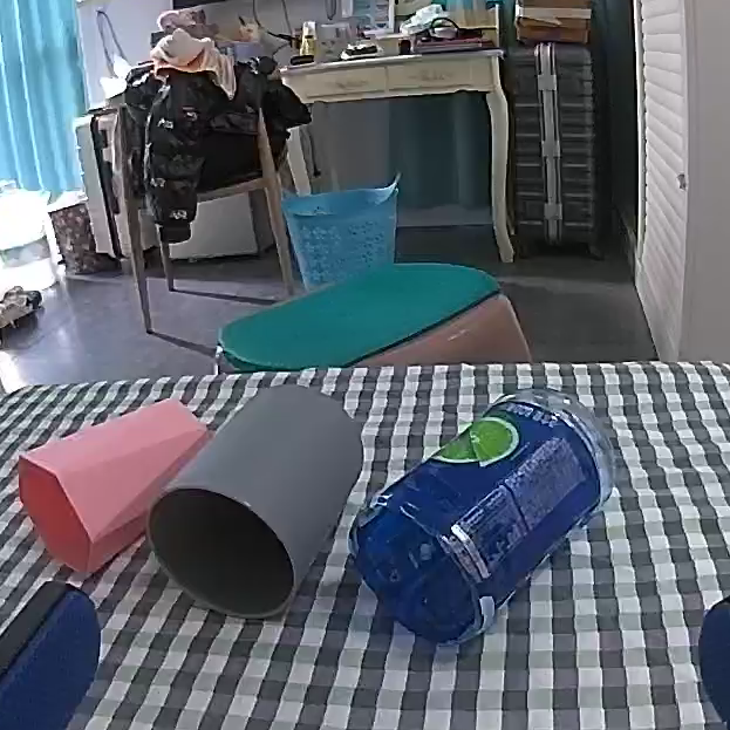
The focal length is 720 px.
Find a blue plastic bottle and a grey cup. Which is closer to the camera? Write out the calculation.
Blue plastic bottle: pixel (451, 536), depth ~ 26.0 cm
Grey cup: pixel (237, 530), depth ~ 34.4 cm
Comparison: 26.0 < 34.4
Closer: blue plastic bottle
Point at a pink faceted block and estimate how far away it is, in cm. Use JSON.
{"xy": [94, 483], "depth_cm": 32.7}
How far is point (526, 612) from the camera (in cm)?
29.8
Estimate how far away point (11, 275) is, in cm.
265.6
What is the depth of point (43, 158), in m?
3.221
